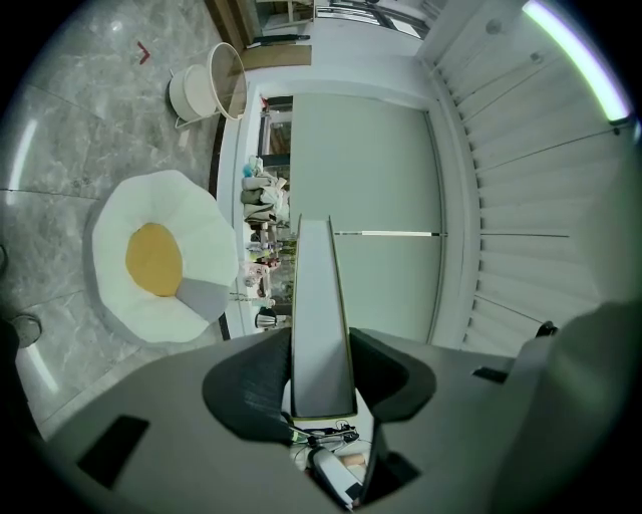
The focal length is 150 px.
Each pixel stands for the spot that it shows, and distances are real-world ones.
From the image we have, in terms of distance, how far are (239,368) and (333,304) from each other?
0.069 meters

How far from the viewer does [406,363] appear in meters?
0.051

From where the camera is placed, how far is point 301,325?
94 millimetres

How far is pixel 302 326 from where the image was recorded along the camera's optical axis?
3.70 inches

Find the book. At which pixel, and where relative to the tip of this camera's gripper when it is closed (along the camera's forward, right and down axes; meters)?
(321, 300), offset (-0.005, -0.008, -0.022)

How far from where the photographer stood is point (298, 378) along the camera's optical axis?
0.072m

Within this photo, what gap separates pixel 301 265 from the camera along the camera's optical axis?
118 millimetres

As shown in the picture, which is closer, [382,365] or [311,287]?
[382,365]

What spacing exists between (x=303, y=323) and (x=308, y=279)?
0.106ft

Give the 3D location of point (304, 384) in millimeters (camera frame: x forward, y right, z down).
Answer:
(70, -10, 73)

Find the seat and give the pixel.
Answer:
(129,311)

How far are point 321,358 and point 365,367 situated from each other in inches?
1.04

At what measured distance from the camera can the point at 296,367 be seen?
77 millimetres

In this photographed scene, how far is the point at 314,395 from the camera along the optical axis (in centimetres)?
6.6

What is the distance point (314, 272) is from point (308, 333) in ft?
0.148

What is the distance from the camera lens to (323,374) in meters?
0.074

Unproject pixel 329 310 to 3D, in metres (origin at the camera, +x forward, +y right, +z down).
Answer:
(0.101, 0.006, 0.038)
